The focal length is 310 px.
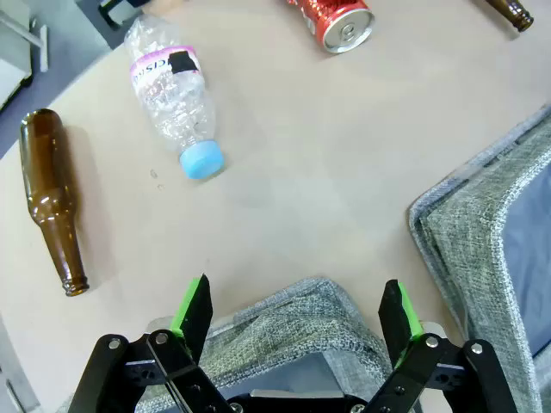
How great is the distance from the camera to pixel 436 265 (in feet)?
0.711

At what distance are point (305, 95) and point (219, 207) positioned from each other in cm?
11.9

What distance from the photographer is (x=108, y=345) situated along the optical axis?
0.283 ft

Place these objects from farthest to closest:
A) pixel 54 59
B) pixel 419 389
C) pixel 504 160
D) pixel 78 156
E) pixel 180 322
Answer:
pixel 54 59 > pixel 78 156 > pixel 504 160 > pixel 180 322 > pixel 419 389

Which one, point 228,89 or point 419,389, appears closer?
point 419,389

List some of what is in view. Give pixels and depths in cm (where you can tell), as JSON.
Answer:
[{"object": "clear plastic bottle", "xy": [176, 111]}, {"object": "BOTTLE basket", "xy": [293, 317], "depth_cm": 17.0}]

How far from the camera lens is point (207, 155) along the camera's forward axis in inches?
8.71

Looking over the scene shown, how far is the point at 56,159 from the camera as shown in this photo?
10.02 inches

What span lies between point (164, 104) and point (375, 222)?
0.186 meters

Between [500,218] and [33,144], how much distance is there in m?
0.368

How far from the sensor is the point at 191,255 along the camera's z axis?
25.3 cm

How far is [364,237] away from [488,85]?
189 millimetres

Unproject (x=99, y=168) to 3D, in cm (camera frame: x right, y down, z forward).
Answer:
(-17.6, -4.3, 27.6)

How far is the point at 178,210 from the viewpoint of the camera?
0.258 meters

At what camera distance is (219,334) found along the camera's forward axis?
0.777ft

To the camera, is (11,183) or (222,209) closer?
(222,209)

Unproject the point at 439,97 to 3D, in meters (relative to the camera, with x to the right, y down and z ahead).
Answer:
(0.142, -0.099, 0.233)

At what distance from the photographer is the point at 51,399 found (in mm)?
266
